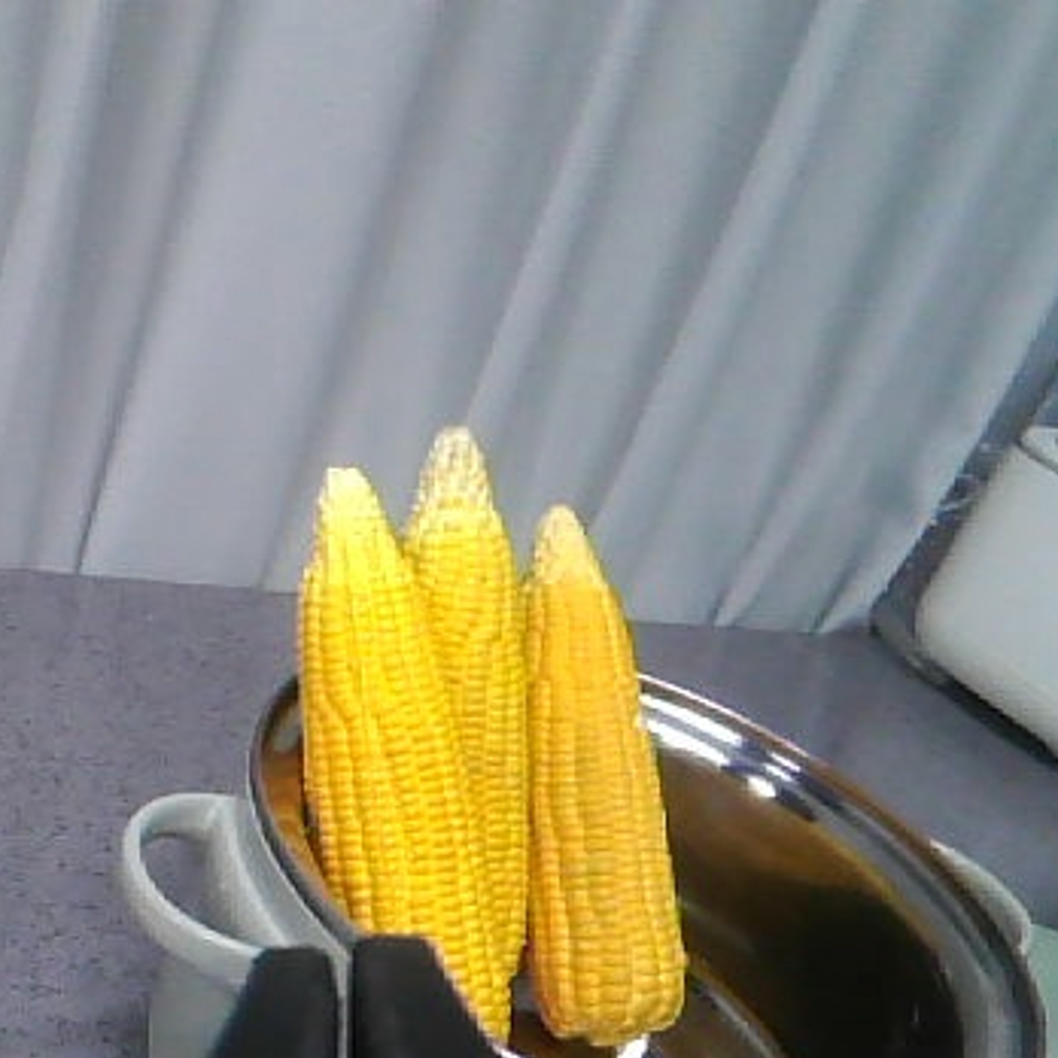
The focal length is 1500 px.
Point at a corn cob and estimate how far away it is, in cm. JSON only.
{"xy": [609, 959], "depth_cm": 46.2}
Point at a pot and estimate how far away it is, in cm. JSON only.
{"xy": [867, 956], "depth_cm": 48.7}
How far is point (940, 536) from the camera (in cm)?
100.8
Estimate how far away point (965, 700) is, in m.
1.01
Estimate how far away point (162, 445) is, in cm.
76.9
